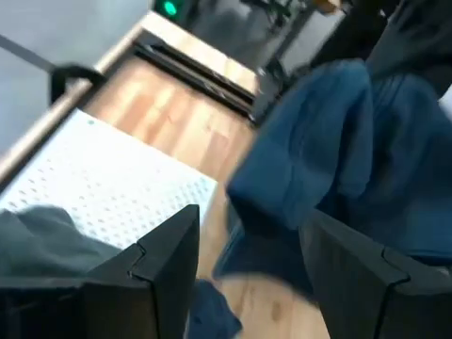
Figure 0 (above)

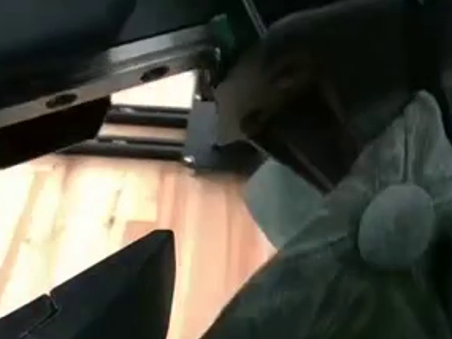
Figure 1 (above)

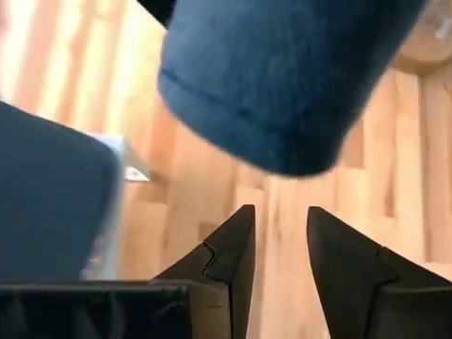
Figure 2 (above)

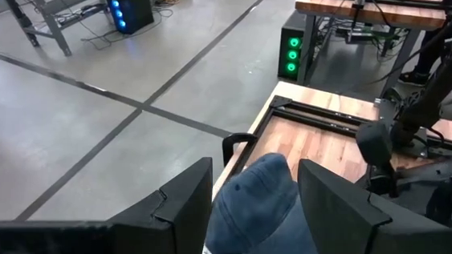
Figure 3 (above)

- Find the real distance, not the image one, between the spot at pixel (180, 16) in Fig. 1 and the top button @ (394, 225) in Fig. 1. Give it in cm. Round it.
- 6 cm.
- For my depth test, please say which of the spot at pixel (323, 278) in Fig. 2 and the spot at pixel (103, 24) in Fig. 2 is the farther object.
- The spot at pixel (103, 24) in Fig. 2.
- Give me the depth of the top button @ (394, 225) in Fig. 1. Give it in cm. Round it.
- 10 cm.
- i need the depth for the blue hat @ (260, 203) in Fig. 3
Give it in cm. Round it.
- 35 cm.
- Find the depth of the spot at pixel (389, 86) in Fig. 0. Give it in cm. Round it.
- 20 cm.
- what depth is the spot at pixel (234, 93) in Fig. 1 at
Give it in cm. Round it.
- 12 cm.
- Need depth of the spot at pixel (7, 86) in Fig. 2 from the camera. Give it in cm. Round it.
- 41 cm.
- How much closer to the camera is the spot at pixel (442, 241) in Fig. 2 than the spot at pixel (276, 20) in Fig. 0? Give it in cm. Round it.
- 222 cm.
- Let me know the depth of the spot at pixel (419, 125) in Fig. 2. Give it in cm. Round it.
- 43 cm.
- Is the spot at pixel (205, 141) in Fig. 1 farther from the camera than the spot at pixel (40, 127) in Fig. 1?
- Yes.
